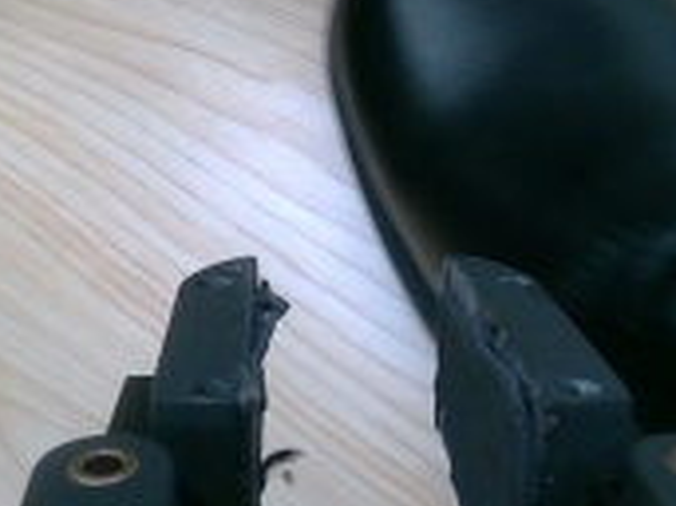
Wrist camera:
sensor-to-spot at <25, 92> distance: 294 millimetres
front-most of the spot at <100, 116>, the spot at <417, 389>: The spot at <417, 389>
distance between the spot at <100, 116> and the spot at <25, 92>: 35 millimetres
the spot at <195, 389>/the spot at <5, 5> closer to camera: The spot at <195, 389>
